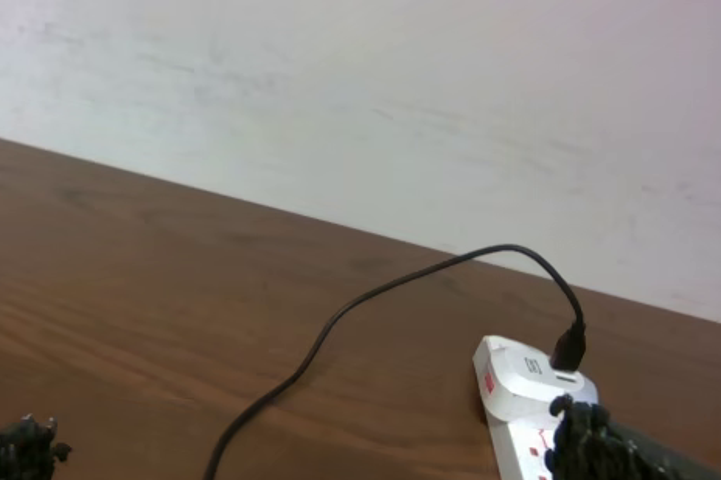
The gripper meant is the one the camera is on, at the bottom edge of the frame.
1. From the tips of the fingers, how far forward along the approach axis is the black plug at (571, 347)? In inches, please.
8.3 in
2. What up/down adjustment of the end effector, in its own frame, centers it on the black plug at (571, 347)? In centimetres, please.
10.8 cm down
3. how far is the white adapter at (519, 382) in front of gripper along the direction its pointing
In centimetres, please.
19.0 cm
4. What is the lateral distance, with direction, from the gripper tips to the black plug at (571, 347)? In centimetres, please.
18.4 cm to the right
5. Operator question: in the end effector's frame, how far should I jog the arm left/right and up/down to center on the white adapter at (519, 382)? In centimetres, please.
14.4 cm to the right, then 12.1 cm down
